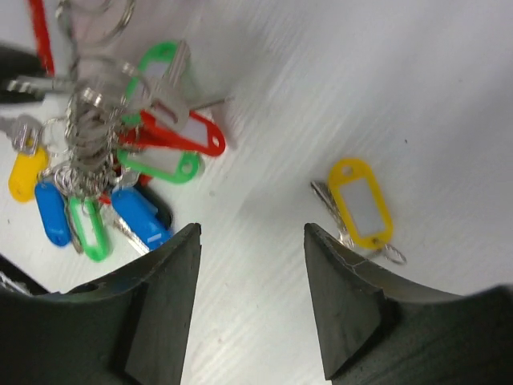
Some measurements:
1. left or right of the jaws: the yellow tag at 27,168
Left!
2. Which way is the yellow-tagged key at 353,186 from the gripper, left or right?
I'd say right.
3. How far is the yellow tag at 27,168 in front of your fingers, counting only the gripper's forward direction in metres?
0.063 meters.
